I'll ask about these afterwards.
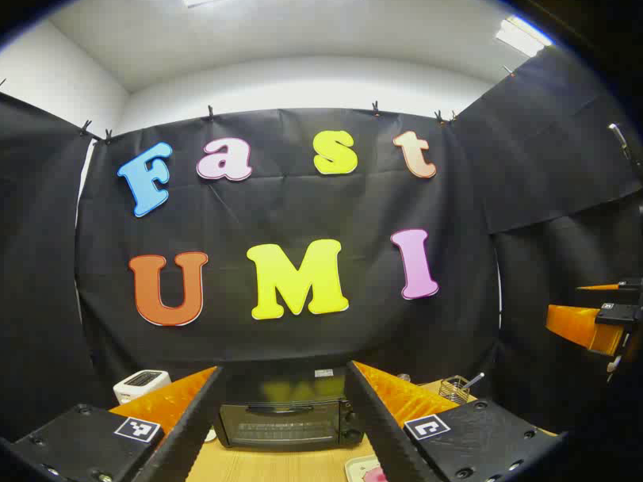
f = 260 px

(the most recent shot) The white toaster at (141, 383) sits 46.2cm from the camera.
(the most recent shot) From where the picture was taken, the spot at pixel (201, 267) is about 78.5cm away.
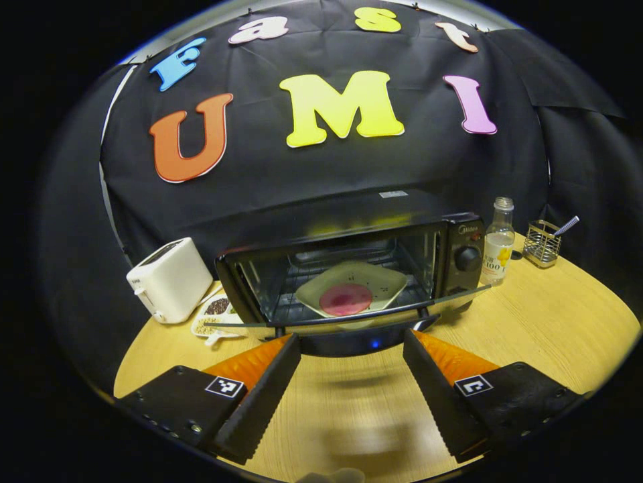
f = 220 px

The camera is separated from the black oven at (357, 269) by 36.7cm.
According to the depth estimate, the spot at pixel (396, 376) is 20.4cm from the camera.
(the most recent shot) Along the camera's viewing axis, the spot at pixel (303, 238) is 21.7cm out.
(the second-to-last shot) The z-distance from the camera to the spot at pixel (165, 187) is 83.8cm.
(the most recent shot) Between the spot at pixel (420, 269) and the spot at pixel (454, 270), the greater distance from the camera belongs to the spot at pixel (420, 269).
